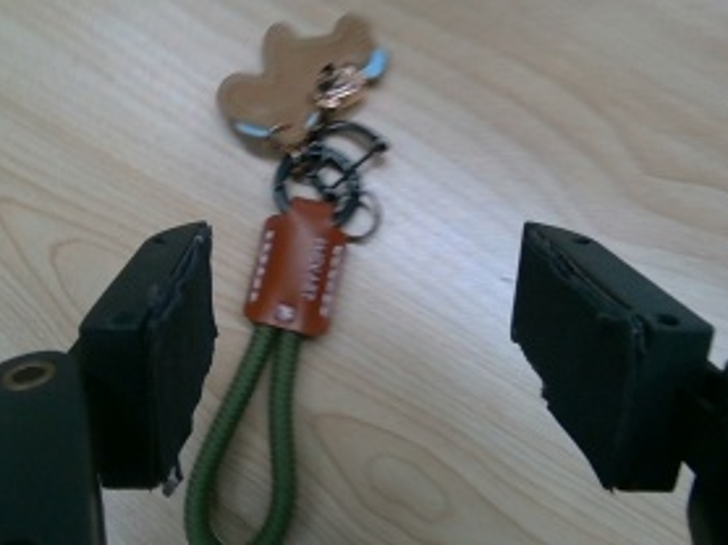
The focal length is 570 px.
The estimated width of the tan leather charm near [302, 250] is 2.4 centimetres.
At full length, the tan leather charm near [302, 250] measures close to 3.9 centimetres.
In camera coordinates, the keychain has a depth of 18.4 centimetres.
